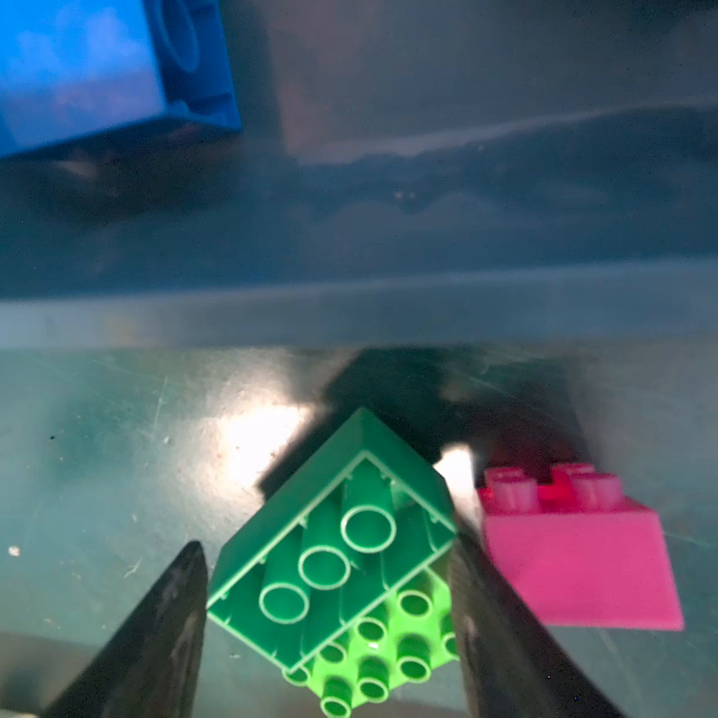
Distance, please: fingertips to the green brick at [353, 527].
That's about 1.2 cm.
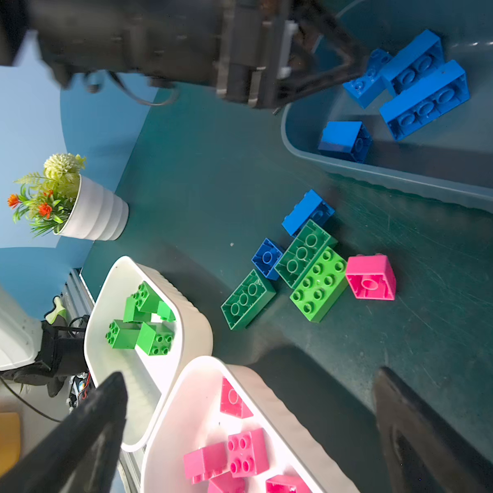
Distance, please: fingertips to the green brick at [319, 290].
That's about 18.1 cm.
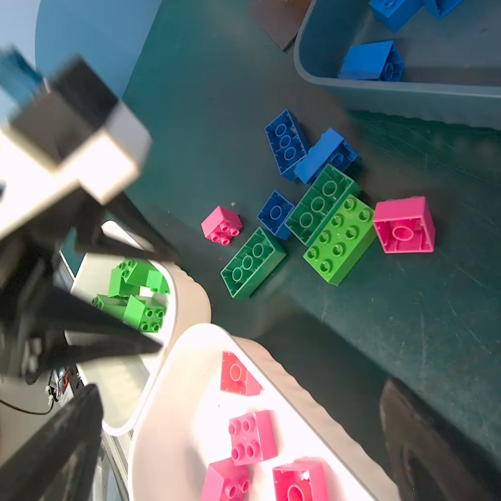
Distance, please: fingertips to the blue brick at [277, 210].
That's about 21.8 cm.
